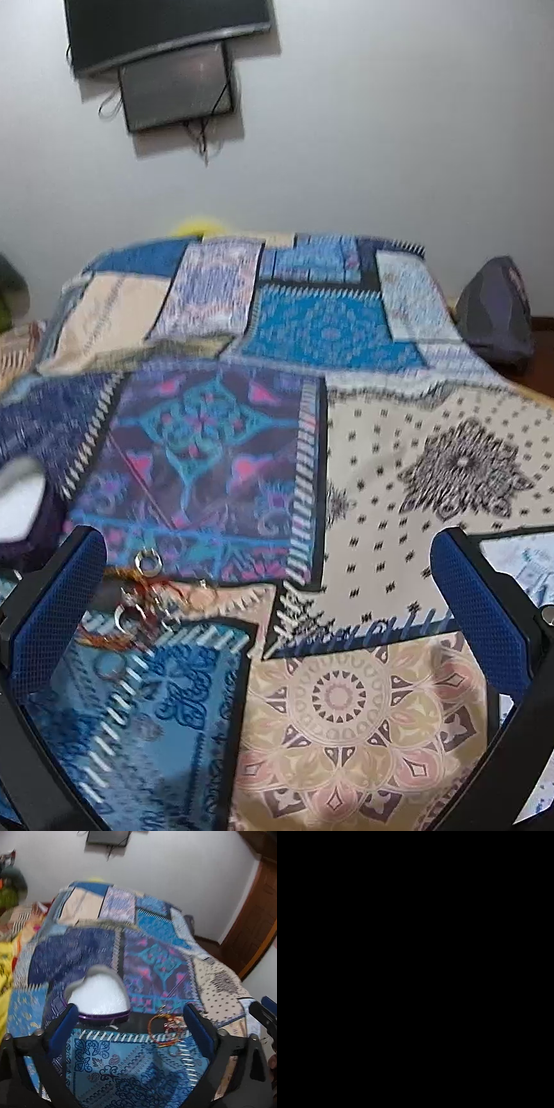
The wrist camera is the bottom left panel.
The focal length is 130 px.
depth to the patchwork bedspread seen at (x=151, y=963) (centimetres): 30
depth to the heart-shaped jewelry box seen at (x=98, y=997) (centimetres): 19
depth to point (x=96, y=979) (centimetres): 21
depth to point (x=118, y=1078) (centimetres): 13
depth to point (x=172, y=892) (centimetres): 132
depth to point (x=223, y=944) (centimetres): 187
